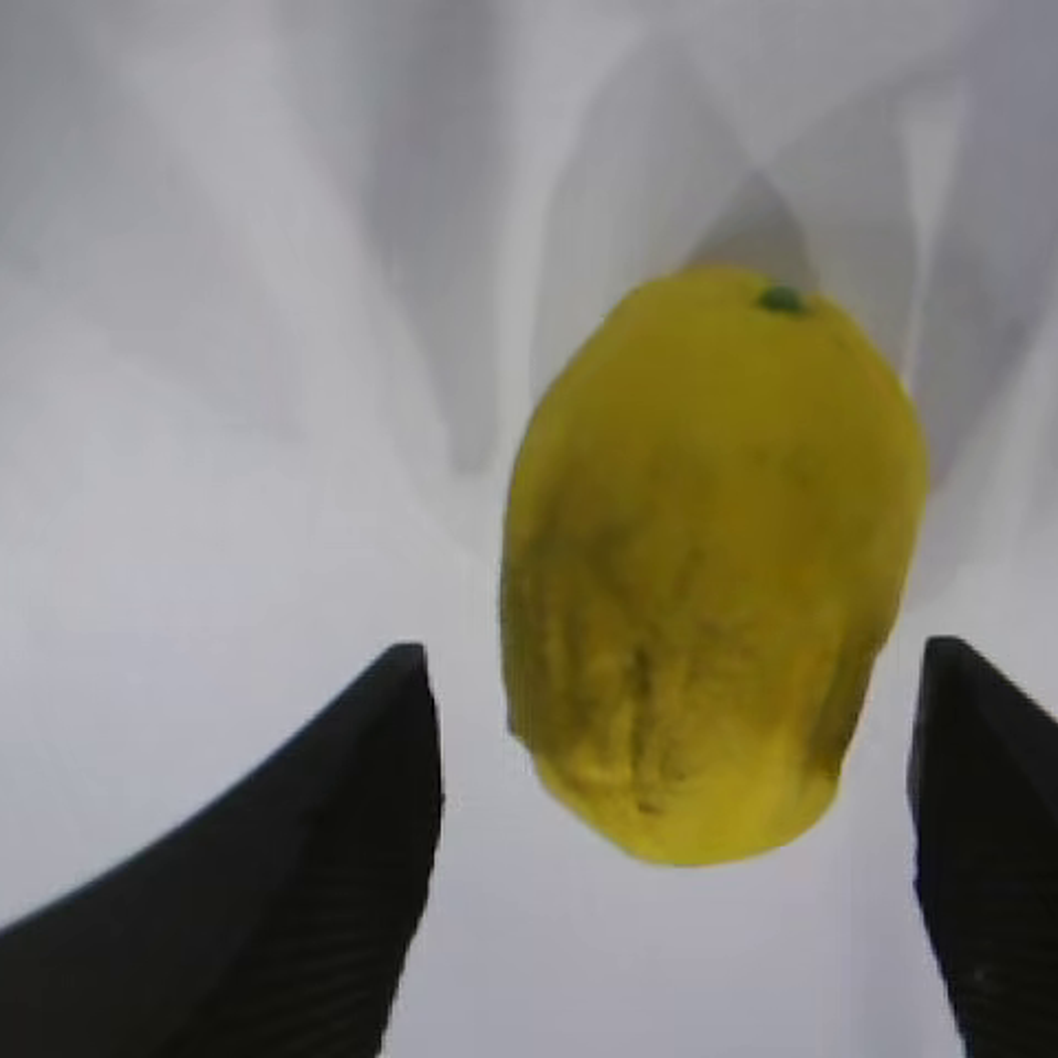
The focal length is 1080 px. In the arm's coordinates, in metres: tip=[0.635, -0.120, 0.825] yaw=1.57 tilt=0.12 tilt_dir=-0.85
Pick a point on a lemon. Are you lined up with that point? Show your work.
Lemon: at (706, 563)
Going straight down, the gripper lands at: (669, 716)
Error right in the picture ≈ 0.004 m
Error up in the picture ≈ 0.027 m
Picture right, in the arm's axes = (cos(yaw), sin(yaw)) = (cos(1.57), sin(1.57)) = (0.001, 1.000)
Picture up, in the arm's axes = (-sin(yaw), cos(yaw)) = (-1.000, 0.001)
Move = error right × picture right + error up × picture up = 0.004 × (0.001, 1.000) + 0.027 × (-1.000, 0.001) = (-0.027, 0.004) m
Goal = tip + move = (0.635, -0.120) + (-0.027, 0.004) = (0.608, -0.116) m
Distance to move = √((-0.027)² + 0.004²) = 0.027 m
Lined up (within 0.02 m)? 0.027 ≥ 0.02, so no
